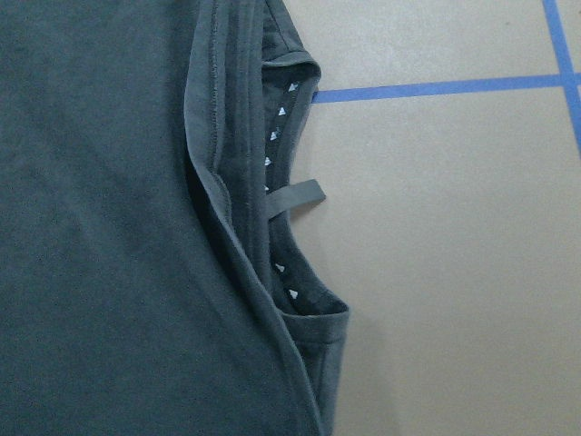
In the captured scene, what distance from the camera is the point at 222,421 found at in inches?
9.77

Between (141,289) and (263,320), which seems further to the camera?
(141,289)

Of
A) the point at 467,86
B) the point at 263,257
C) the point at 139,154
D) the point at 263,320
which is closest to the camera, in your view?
the point at 263,320

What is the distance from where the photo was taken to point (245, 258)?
0.24m

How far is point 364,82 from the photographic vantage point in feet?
1.03

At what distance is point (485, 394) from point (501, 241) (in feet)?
0.31

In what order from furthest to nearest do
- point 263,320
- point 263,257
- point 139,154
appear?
point 139,154, point 263,257, point 263,320

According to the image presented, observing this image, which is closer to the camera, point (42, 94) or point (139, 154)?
point (139, 154)

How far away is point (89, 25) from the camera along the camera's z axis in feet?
1.07

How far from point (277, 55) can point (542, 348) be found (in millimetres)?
265

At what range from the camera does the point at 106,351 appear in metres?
0.26

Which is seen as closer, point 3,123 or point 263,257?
point 263,257

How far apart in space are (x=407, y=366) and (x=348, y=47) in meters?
0.23

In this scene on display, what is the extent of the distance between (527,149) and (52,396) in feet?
1.15

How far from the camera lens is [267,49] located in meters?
0.32

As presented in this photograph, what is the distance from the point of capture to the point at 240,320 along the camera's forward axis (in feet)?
0.83

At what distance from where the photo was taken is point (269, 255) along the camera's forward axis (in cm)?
26.8

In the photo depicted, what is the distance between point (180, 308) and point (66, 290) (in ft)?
0.26

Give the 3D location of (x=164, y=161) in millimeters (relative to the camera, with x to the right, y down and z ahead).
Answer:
(-85, -37, 281)

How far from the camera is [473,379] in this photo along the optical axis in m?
0.25

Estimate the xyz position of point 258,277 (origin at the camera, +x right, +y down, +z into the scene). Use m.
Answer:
(-0.021, 0.038, 0.262)

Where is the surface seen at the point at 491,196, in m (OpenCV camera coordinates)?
(0.134, -0.013, 0.282)

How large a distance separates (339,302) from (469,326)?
0.269 ft
